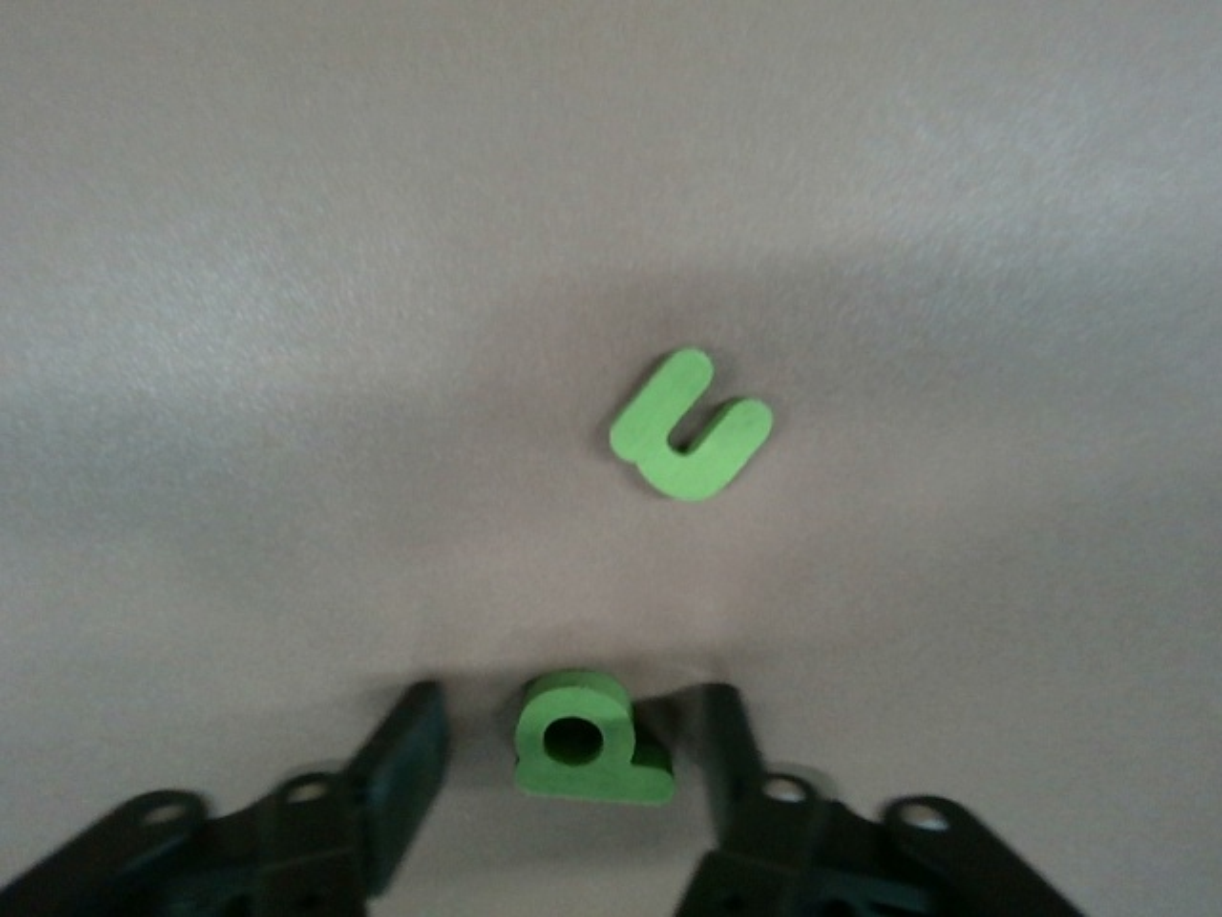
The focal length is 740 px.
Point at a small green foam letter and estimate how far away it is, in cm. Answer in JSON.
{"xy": [694, 472], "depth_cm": 13.5}
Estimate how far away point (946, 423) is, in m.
0.142
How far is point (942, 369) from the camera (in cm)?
14.0
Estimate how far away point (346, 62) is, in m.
0.131
